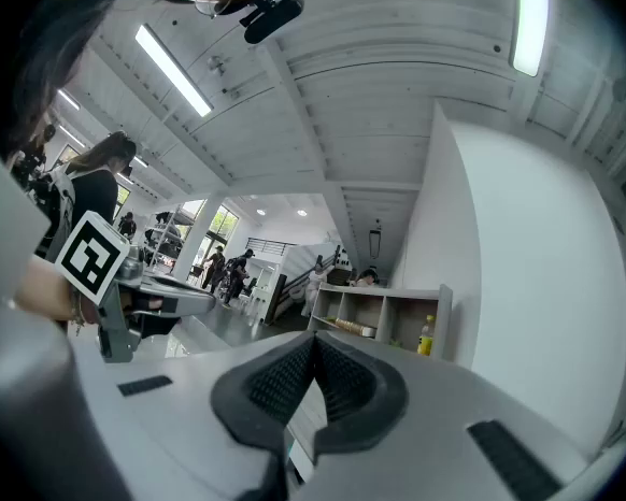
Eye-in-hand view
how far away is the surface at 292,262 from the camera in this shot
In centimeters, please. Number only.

434.9

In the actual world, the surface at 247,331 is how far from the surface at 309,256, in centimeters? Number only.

282.8

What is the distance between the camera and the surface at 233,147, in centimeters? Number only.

213.5

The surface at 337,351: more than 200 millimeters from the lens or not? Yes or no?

No.

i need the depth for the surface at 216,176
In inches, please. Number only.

104.9

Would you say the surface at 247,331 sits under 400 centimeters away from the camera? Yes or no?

Yes.

